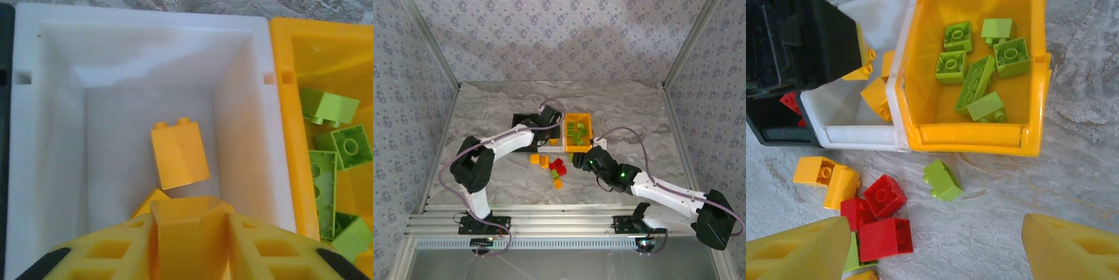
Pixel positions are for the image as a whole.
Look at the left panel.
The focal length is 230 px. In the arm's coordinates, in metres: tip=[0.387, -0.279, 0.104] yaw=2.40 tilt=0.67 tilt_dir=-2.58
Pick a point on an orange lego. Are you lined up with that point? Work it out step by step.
Orange lego: at (186, 233)
Going straight down, the gripper lands at: (192, 226)
Gap right in the image ≈ -0.006 m
Gap up in the image ≈ 0.001 m
Image right, in the arm's axes = (cos(yaw), sin(yaw)) = (cos(2.40), sin(2.40)) = (-0.737, 0.675)
Image up, in the arm's axes = (-sin(yaw), cos(yaw)) = (-0.675, -0.737)
Move = gap right × image right + gap up × image up = -0.006 × (-0.737, 0.675) + 0.001 × (-0.675, -0.737) = (0.004, -0.005) m
Goal = tip + move = (0.387, -0.279) + (0.004, -0.005) = (0.391, -0.284) m
Length of the move = √(0.004² + (-0.005)²) = 0.006 m
Lined up (within 0.02 m)? 0.006 < 0.02, so yes
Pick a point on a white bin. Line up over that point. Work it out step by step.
White bin: at (251, 116)
Going straight down, the gripper lands at: (192, 226)
Gap right in the image ≈ 0.036 m
Gap up in the image ≈ 0.053 m
Image right, in the arm's axes = (cos(yaw), sin(yaw)) = (cos(2.40), sin(2.40)) = (-0.737, 0.675)
Image up, in the arm's axes = (-sin(yaw), cos(yaw)) = (-0.675, -0.737)
Move = gap right × image right + gap up × image up = 0.036 × (-0.737, 0.675) + 0.053 × (-0.675, -0.737) = (-0.062, -0.015) m
Goal = tip + move = (0.387, -0.279) + (-0.062, -0.015) = (0.325, -0.294) m
Length of the move = √((-0.062)² + (-0.015)²) = 0.064 m
Lined up to begin with (within 0.02 m)? 0.064 ≥ 0.02, so no
